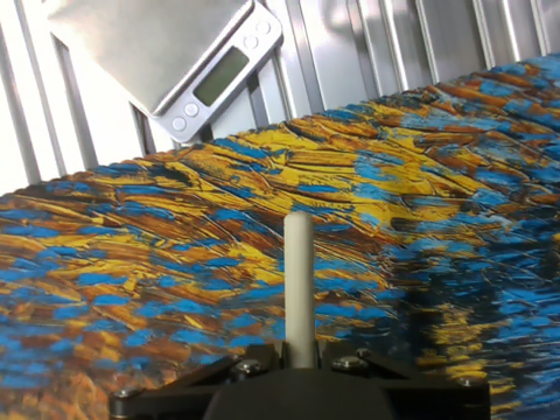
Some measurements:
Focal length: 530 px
(1) what is distance between point (103, 126) and the digital scale at (183, 53)
Report lengths in inches.
Solution: 3.3 inches
(2) What's the distance from my viewpoint to the digital scale at (183, 53)? Report lengths in inches.
Solution: 15.7 inches
(3) How much further away from here is point (236, 116) than point (473, 190)? Report lengths in inches.
Solution: 2.7 inches
(4) With point (389, 224) as zero, what's the depth of point (102, 86)? Report lengths in inches.
Solution: 2.7 inches
(5) Along the camera's optical axis, how much farther is point (103, 126) than point (555, 323)? Report lengths in inches.
Solution: 3.2 inches
